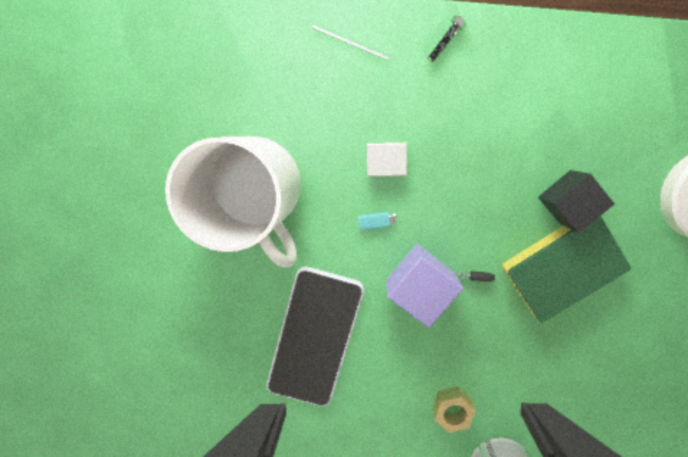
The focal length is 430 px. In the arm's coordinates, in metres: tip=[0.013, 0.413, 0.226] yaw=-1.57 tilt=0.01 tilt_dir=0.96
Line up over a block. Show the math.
Block: pixel (423, 286)
Where the gripper would land: (385, 225)
Offset right in the image ≈ 0.035 m
Offset up in the image ≈ -0.048 m
Image right, in the arm's axes = (cos(yaw), sin(yaw)) = (cos(-1.57), sin(-1.57)) = (0.001, -1.000)
Image up, in the arm's axes = (-sin(yaw), cos(yaw)) = (1.000, 0.001)
Move = offset right × image right + offset up × image up = 0.035 × (0.001, -1.000) + (-0.048) × (1.000, 0.001) = (-0.048, -0.035) m
Goal = tip + move = (0.013, 0.413) + (-0.048, -0.035) = (-0.035, 0.378) m
Length of the move = √((-0.048)² + (-0.035)²) = 0.059 m
Lined up before the move (within 0.02 m)? 0.059 ≥ 0.02, so no
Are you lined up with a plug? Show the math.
Plug: pixel (376, 220)
Where the gripper would land: (385, 225)
Offset right in the image ≈ -0.009 m
Offset up in the image ≈ 0.005 m
Image right, in the arm's axes = (cos(yaw), sin(yaw)) = (cos(-1.57), sin(-1.57)) = (0.001, -1.000)
Image up, in the arm's axes = (-sin(yaw), cos(yaw)) = (1.000, 0.001)
Move = offset right × image right + offset up × image up = -0.009 × (0.001, -1.000) + 0.005 × (1.000, 0.001) = (0.005, 0.009) m
Goal = tip + move = (0.013, 0.413) + (0.005, 0.009) = (0.018, 0.422) m
Length of the move = √(0.005² + 0.009²) = 0.010 m
Lined up (within 0.02 m)? 0.010 < 0.02, so yes
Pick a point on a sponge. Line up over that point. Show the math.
Sponge: pixel (566, 268)
Where the gripper would land: (385, 225)
Offset right in the image ≈ 0.175 m
Offset up in the image ≈ -0.038 m
Image right, in the arm's axes = (cos(yaw), sin(yaw)) = (cos(-1.57), sin(-1.57)) = (0.001, -1.000)
Image up, in the arm's axes = (-sin(yaw), cos(yaw)) = (1.000, 0.001)
Move = offset right × image right + offset up × image up = 0.175 × (0.001, -1.000) + (-0.038) × (1.000, 0.001) = (-0.038, -0.175) m
Goal = tip + move = (0.013, 0.413) + (-0.038, -0.175) = (-0.025, 0.238) m
Length of the move = √((-0.038)² + (-0.175)²) = 0.179 m
Lined up before the move (within 0.02 m)? 0.179 ≥ 0.02, so no
